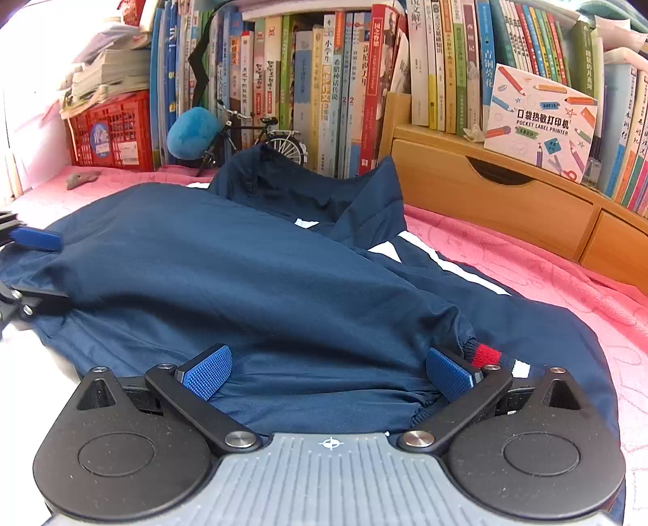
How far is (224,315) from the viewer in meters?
0.148

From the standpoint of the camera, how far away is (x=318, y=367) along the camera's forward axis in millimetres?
146

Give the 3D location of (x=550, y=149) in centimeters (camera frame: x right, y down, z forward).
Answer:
(21.3, -12.6, 21.8)

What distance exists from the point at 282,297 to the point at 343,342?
0.038 meters

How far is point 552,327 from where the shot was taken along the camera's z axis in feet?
0.468

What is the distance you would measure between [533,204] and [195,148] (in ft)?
1.326

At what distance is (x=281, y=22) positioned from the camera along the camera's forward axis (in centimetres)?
27.1

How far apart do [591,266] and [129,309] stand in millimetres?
409

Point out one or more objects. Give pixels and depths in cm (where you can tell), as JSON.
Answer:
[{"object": "red-banded cuff", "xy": [484, 356], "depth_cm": 12.3}, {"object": "red crate", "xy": [114, 134], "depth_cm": 39.5}, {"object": "small model bicycle", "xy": [259, 138]}, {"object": "label printer box", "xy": [541, 121], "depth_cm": 21.0}, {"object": "pink bedcover", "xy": [547, 279], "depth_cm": 22.8}, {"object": "navy jacket", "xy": [259, 283], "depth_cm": 15.8}]

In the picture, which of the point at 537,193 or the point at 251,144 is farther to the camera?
the point at 251,144

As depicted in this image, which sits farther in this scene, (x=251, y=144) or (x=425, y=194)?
(x=251, y=144)

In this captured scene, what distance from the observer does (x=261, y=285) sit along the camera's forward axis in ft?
0.516

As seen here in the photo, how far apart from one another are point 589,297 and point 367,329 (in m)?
0.228

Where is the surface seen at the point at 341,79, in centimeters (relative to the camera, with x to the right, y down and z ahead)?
(1.2, -23.2, 29.7)

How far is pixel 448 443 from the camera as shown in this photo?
56mm

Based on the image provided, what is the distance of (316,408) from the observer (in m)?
0.127

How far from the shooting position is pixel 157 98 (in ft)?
1.113

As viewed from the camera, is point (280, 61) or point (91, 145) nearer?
point (280, 61)
